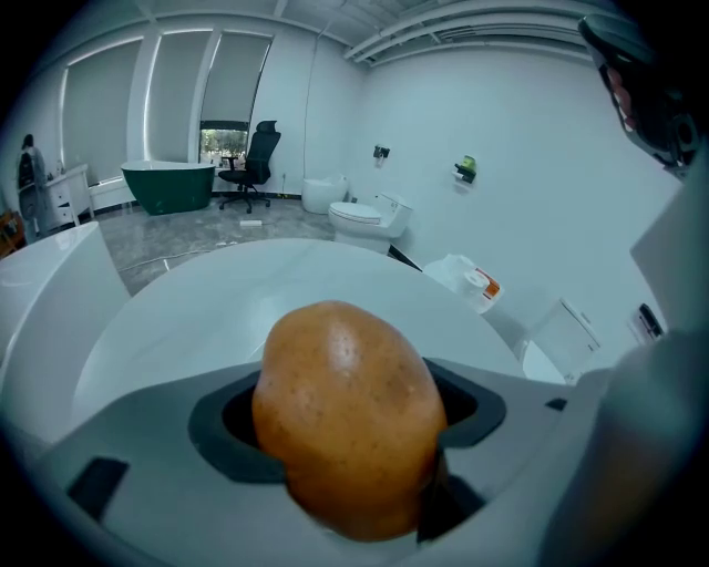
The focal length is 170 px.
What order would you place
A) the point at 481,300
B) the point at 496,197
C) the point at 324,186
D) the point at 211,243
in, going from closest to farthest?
the point at 481,300
the point at 496,197
the point at 211,243
the point at 324,186

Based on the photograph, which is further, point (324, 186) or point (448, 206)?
point (324, 186)

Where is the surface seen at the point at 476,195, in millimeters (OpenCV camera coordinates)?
(974, -682, 1083)

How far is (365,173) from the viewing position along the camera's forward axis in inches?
81.82

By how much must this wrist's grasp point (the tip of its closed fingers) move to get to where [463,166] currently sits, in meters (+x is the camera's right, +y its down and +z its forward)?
(0.850, -0.956, 0.929)

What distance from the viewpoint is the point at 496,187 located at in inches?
37.16

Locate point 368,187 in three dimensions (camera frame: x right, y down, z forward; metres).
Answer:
(0.176, -1.249, 2.081)

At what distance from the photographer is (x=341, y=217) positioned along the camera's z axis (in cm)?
127.7

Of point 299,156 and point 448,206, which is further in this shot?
point 299,156

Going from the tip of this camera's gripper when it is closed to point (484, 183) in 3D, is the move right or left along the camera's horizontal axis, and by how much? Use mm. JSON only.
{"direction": "right", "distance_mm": 1005}

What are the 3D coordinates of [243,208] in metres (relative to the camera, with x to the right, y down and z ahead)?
(-1.425, -0.913, 1.804)

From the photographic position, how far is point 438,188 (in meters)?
1.344

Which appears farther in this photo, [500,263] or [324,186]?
[324,186]

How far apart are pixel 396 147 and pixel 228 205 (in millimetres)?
2205

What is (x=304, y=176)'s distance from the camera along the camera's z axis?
2397 millimetres

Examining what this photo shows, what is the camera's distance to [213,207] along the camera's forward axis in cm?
163.8

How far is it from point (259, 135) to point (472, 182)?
2.493 m

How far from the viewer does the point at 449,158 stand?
118.3 centimetres

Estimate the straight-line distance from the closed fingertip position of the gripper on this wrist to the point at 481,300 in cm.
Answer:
78.7

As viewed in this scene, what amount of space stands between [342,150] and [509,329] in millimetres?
3182

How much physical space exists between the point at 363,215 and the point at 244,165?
2088 mm

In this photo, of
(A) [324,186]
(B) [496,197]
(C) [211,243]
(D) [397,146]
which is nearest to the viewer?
(B) [496,197]

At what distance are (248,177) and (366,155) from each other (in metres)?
1.556

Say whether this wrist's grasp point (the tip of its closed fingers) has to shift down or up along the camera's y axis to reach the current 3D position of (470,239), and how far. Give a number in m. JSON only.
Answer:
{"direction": "up", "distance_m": 0.388}

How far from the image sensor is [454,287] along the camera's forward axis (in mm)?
645

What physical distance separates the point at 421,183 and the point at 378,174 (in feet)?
2.212

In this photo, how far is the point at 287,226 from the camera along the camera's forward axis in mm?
1739
